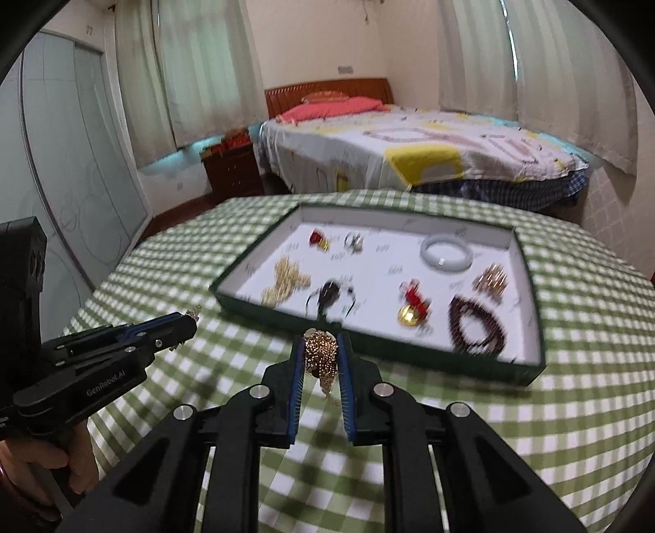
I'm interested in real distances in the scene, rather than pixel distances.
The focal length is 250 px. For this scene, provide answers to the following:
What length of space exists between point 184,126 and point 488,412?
2544 millimetres

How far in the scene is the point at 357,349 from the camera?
204 mm

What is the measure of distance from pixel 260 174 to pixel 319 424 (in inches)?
95.06

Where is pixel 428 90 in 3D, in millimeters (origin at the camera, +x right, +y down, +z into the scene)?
(1002, -1750, 1641)

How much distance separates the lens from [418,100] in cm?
183.8

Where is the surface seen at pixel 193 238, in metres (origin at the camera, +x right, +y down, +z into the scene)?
(-0.254, -0.086, 0.456)

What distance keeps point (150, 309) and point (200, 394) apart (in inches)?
7.37

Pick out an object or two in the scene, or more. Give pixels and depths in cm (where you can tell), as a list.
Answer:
- dark bead bracelet [477,324]
- pearl strand [287,281]
- bed [409,144]: 52.5 cm
- wooden nightstand [231,172]: 191.5 cm
- jade bangle [446,252]
- green jewelry tray [528,369]

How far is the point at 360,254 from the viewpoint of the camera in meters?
0.312

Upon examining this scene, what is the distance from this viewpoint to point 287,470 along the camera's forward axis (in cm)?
13.9

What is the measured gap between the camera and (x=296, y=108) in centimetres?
180.9

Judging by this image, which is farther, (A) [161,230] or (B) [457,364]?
(A) [161,230]

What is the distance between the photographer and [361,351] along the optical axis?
205 mm

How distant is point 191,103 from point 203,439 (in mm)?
2515

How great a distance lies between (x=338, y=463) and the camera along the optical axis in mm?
139

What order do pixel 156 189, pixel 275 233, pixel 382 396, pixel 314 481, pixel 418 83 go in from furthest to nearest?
pixel 156 189
pixel 418 83
pixel 275 233
pixel 314 481
pixel 382 396

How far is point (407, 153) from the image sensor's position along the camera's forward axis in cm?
47.4

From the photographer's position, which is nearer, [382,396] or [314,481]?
[382,396]
